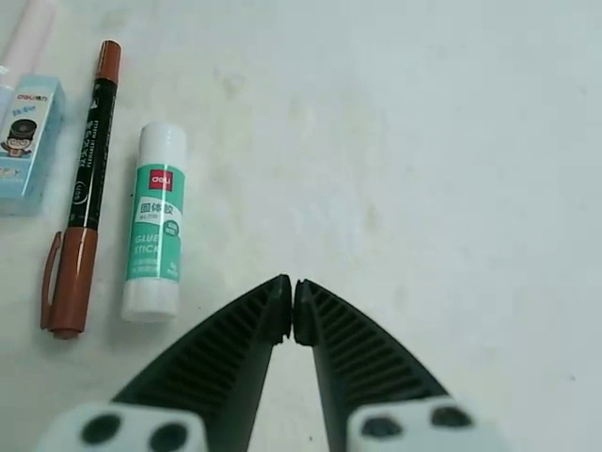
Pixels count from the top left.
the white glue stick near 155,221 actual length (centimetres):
8.5
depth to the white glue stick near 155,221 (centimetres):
16.8
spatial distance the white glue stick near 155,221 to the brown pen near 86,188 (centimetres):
3.6
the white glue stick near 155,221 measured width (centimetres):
2.0
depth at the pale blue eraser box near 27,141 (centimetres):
17.5
